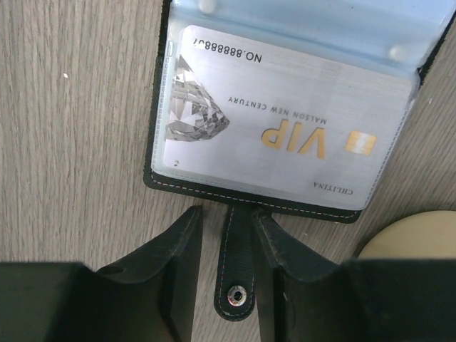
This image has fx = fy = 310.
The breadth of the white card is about 0.057 m.
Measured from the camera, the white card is 0.116 m away.
